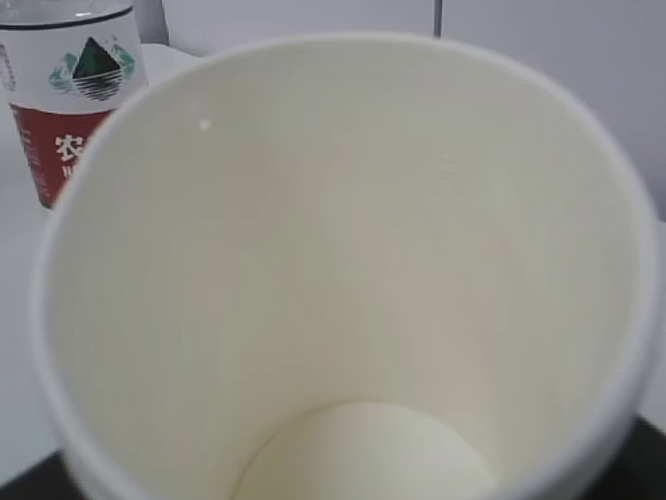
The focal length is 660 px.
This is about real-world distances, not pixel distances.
the spot at pixel [8, 245] ↔ the spot at pixel [635, 69] distance ... 38 cm
which nearer the spot at pixel [205, 14] or the spot at pixel [590, 20] ... the spot at pixel [590, 20]
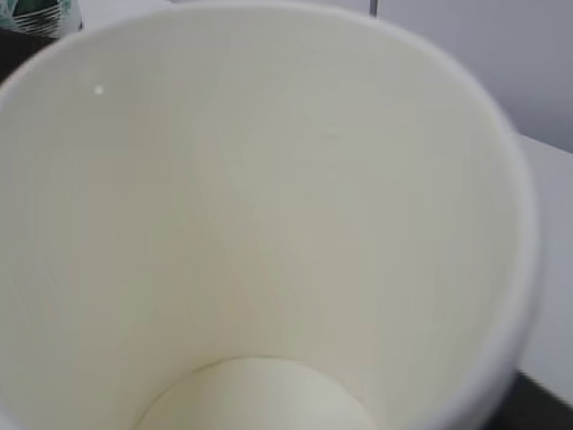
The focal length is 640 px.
the spot at pixel [565, 335] ↔ the spot at pixel [325, 5] distance ... 32 cm
which nearer the spot at pixel [565, 335] or the spot at pixel [486, 70] ... the spot at pixel [565, 335]
